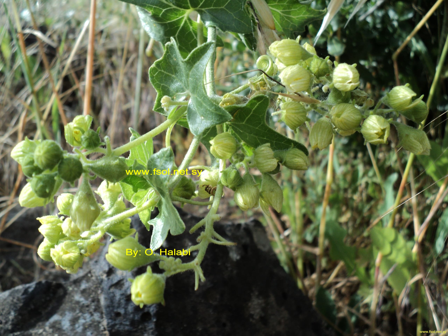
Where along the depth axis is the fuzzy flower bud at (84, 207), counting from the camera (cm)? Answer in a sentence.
The fuzzy flower bud at (84, 207) lies at roughly 14.5 centimeters from the camera.
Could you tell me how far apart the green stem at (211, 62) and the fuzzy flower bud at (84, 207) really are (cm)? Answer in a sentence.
The vector from the green stem at (211, 62) to the fuzzy flower bud at (84, 207) has a length of 6.3 centimeters.
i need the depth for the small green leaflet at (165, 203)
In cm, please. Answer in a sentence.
From where the picture was taken, the small green leaflet at (165, 203) is about 15.2 centimeters away.
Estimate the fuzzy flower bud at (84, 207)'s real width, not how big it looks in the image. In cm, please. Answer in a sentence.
The real-world width of the fuzzy flower bud at (84, 207) is close to 0.8 centimeters.
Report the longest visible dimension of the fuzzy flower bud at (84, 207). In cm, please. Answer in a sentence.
Along its longest axis, the fuzzy flower bud at (84, 207) measures 1.5 centimeters.
